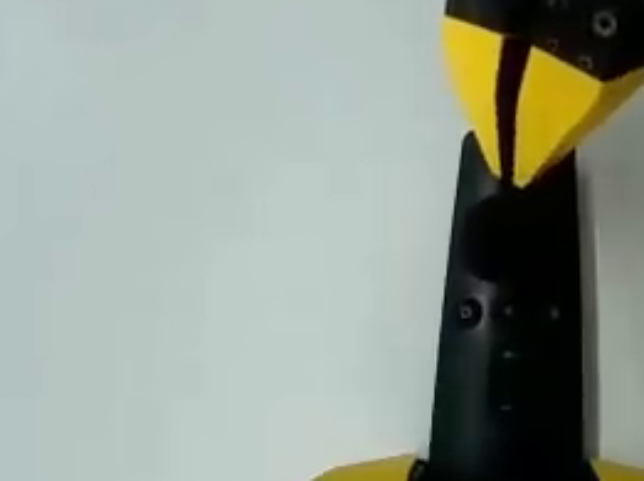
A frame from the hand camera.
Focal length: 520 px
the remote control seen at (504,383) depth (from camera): 4.5 inches
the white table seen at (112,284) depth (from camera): 7.8 inches
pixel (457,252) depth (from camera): 5.9 inches
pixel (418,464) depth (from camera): 4.1 inches
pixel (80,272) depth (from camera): 8.2 inches
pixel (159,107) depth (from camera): 9.8 inches
